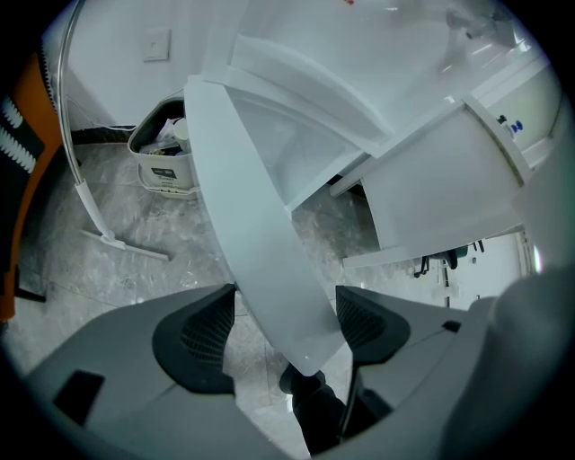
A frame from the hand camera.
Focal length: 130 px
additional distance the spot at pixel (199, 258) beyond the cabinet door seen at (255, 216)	0.296 metres
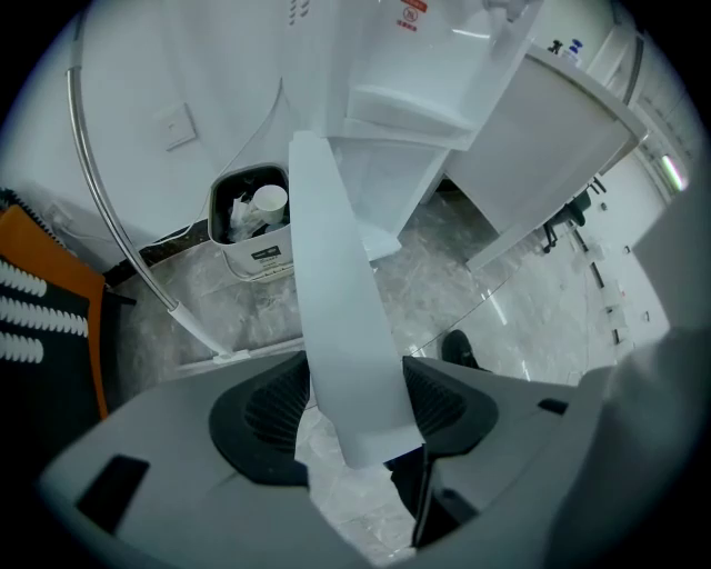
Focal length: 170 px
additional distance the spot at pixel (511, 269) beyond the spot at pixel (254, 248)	0.432 metres
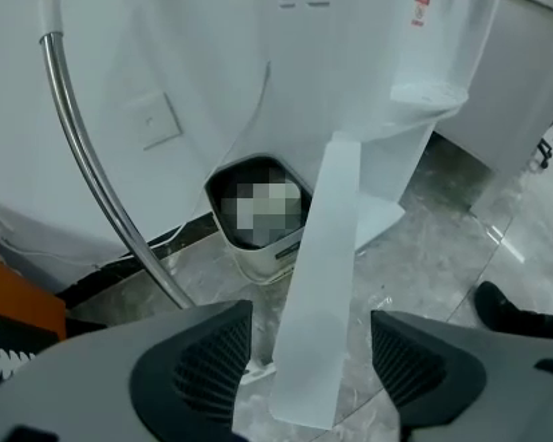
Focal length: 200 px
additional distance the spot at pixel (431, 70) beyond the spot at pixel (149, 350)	0.159 metres
